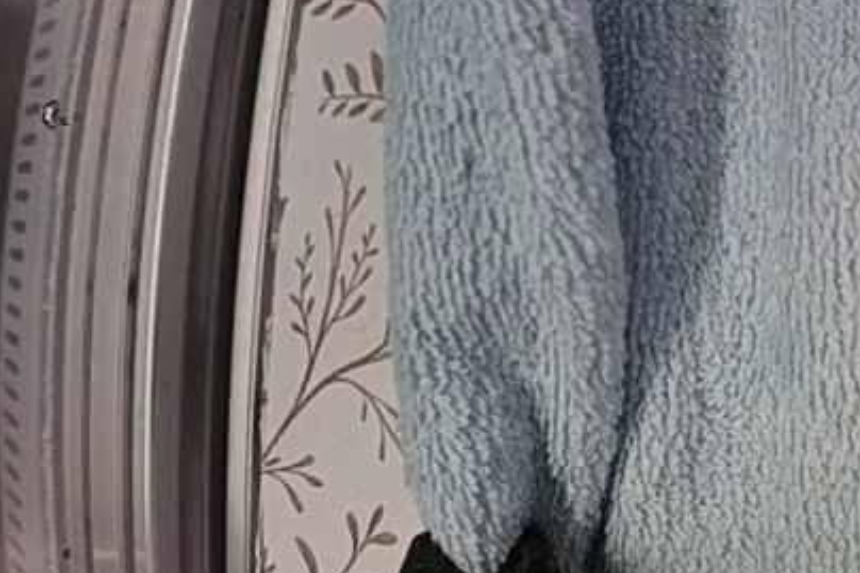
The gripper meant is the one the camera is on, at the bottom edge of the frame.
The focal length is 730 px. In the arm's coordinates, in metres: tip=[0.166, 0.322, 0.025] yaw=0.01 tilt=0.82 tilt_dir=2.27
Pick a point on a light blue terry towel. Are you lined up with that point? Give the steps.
Light blue terry towel: at (769, 152)
Going straight down, the gripper lands at: (508, 546)
Gap right in the image ≈ 0.041 m
Gap up in the image ≈ 0.054 m
Image right, in the arm's axes = (cos(yaw), sin(yaw)) = (cos(0.01), sin(0.01)) = (1.000, 0.010)
Image up, in the arm's axes = (-sin(yaw), cos(yaw)) = (-0.010, 1.000)
Move = gap right × image right + gap up × image up = 0.041 × (1.000, 0.010) + 0.054 × (-0.010, 1.000) = (0.040, 0.054) m
New position = tip + move = (0.166, 0.322) + (0.040, 0.054) = (0.206, 0.376) m
Length of the move = √(0.040² + 0.054²) = 0.067 m
Lined up (within 0.02 m)? 0.067 ≥ 0.02, so no
